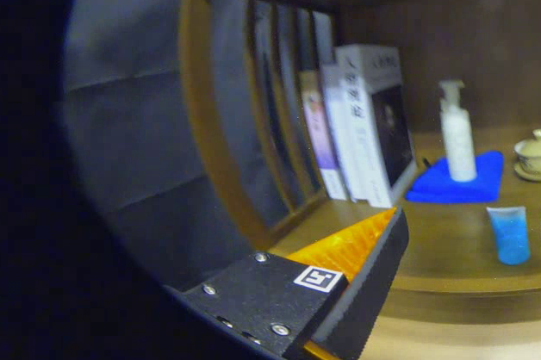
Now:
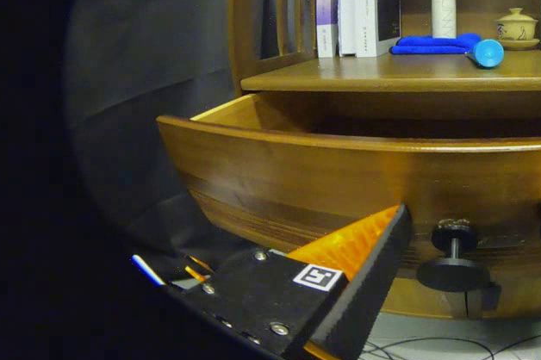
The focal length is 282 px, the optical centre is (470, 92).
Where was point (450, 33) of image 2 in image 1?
[469, 171]
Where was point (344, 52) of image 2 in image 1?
[356, 197]
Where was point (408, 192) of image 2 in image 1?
out of view
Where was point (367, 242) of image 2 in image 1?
on the gripper
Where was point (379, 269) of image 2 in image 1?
on the gripper
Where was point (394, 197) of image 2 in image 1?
out of view
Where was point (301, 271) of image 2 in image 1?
on the gripper
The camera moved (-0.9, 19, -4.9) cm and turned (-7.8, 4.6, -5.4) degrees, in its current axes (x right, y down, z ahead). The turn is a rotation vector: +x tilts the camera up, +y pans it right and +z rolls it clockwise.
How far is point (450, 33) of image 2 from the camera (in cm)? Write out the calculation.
Same point in image 1: (469, 171)
Lens distortion: too large to triangulate
Depth ≈ 47.5 cm
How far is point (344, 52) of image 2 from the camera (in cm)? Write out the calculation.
Same point in image 1: (356, 197)
Lens distortion: too large to triangulate
Depth ≈ 42.8 cm
